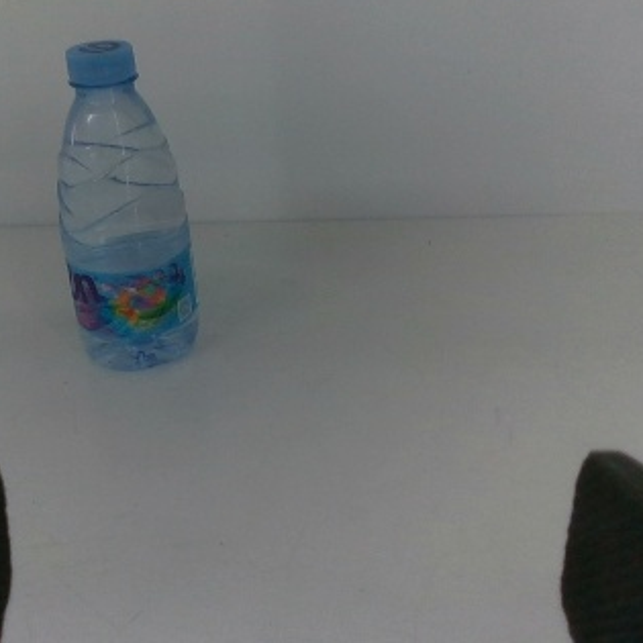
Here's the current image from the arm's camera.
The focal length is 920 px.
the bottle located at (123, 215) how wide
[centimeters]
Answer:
It measures about 6.3 centimeters.
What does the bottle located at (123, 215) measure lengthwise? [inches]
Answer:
around 6.5 inches
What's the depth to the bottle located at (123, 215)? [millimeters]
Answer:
The camera is 448 millimeters from the bottle located at (123, 215).
